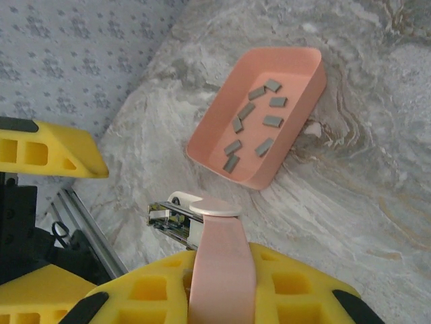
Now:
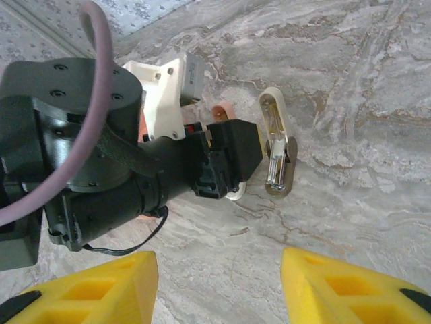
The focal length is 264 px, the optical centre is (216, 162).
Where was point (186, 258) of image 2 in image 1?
[294, 253]
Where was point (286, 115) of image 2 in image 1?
out of view
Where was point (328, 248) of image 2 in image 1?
out of view
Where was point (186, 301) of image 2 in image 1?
hidden
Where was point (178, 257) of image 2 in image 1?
[283, 247]
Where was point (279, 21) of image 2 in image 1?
out of view
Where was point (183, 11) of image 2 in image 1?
out of view
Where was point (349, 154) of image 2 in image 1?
out of view
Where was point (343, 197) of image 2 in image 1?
out of view
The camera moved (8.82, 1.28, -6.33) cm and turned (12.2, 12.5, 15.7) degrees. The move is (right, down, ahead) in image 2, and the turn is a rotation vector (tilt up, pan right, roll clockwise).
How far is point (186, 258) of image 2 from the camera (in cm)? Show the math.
In image 1: (294, 253)
Lens distortion: small
With the camera's turn undone = (294, 253) rotated by (-12.2, -12.5, -15.7) degrees = (269, 296)
Parallax in x = 269 - 186 = 83 px
Pixels from centre = 269 - 216 = 53 px
Depth = (focal length * move right - pixels from centre * move ahead) / parallax = (264 * 8.82 - 53 * (-6.33)) / 83 = (2328.48 - (-335.49)) / 83 = 2663.97 / 83 = 32.1 cm
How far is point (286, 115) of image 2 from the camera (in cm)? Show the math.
In image 1: out of view, so can't triangulate
Estimated depth ≈ 27.0 cm
